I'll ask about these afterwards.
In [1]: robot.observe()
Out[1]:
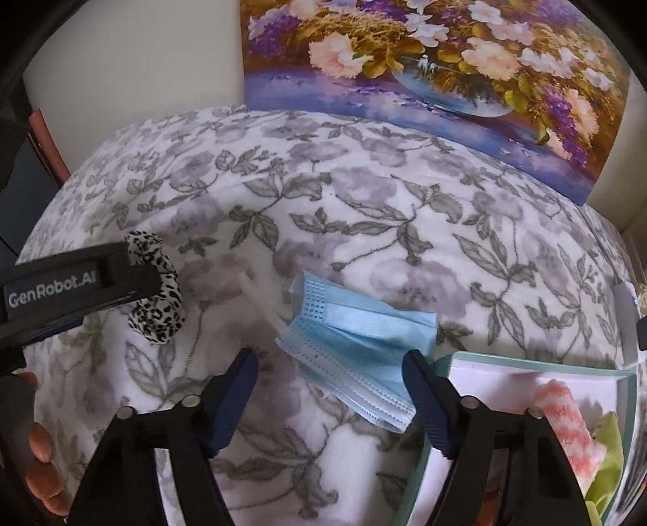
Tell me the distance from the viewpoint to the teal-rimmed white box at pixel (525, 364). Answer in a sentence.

The depth is 11.9 centimeters.

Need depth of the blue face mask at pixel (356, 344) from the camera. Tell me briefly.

Roughly 12.9 centimeters.

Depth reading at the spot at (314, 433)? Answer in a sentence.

I'd say 13.1 centimeters.

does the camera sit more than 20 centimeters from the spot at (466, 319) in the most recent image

no

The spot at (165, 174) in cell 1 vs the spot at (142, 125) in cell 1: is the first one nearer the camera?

yes

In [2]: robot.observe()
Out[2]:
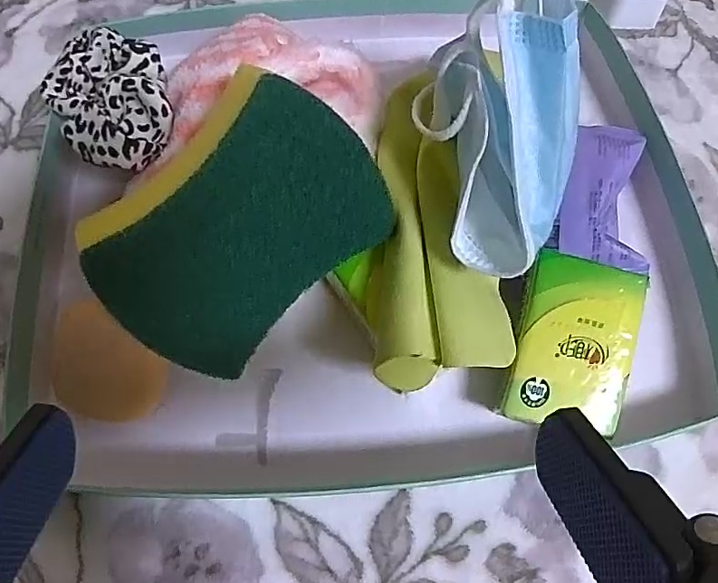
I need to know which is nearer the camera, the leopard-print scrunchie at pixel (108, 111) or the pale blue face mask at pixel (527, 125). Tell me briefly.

The pale blue face mask.

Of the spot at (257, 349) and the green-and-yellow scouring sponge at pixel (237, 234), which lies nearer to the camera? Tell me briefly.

The green-and-yellow scouring sponge at pixel (237, 234).

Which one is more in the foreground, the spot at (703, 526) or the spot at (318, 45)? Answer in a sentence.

The spot at (703, 526) is the nearer one.

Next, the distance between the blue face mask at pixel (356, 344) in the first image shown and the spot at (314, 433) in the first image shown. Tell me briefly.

Somewhere around 6.2 centimeters.

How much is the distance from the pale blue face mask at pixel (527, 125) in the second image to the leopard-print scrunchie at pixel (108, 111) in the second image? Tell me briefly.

Looks like 16.5 centimeters.

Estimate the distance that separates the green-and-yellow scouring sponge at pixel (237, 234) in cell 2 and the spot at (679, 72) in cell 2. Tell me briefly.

approx 30.2 centimeters

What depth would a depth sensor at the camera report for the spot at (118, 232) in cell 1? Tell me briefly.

Maybe 20.8 centimeters.

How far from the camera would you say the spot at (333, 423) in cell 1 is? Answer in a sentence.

I'd say 13.4 centimeters.

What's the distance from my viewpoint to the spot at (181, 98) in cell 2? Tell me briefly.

Roughly 20.0 centimeters from the viewpoint.

